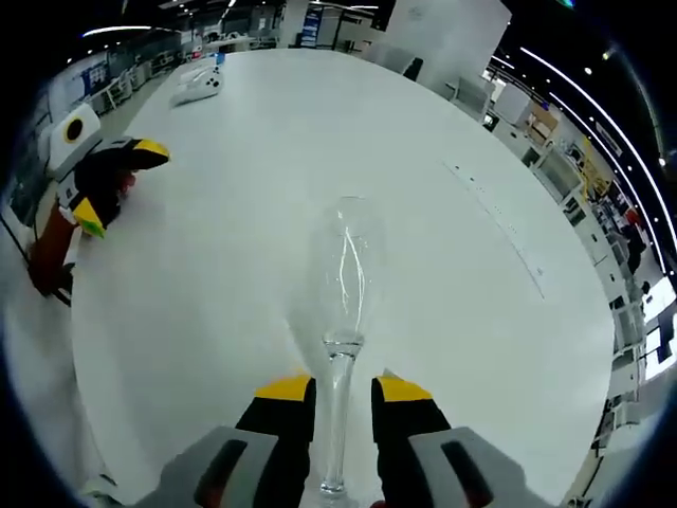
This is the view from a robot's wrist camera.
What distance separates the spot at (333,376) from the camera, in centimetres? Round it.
Approx. 14 centimetres

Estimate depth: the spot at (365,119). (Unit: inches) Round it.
Approx. 13 inches

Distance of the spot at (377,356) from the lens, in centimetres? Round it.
Approx. 15 centimetres

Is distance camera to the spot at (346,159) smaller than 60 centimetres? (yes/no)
Yes

